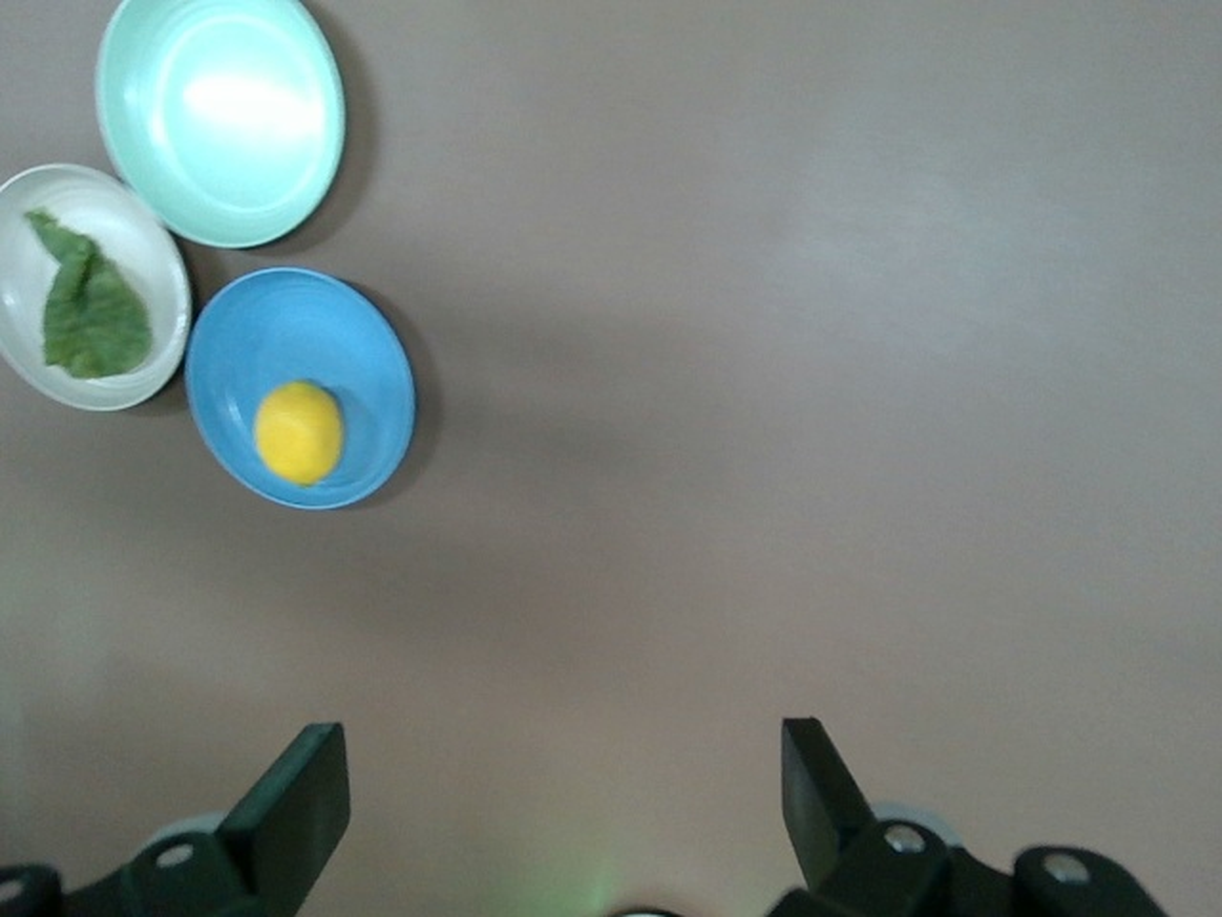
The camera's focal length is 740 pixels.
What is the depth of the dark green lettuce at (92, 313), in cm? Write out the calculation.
Physical size ≈ 11.6 cm
Opposite edges: (83, 235), (101, 377)
Size in the image = √((101 - 83)² + (377 - 235)²) = 143 px
Depth = focal length · physical size / size in the image = 740 · 11.6 / 143 = 60.0 cm
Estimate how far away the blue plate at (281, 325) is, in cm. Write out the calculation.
Physical size ≈ 19.6 cm
Opposite edges: (244, 276), (356, 500)
Size in the image = √((356 - 244)² + (500 - 276)²) = 250 px
Depth = focal length · physical size / size in the image = 740 · 19.6 / 250 = 58.0 cm
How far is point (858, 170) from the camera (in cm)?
50.7
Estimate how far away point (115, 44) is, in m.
0.542
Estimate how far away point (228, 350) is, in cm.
60.5
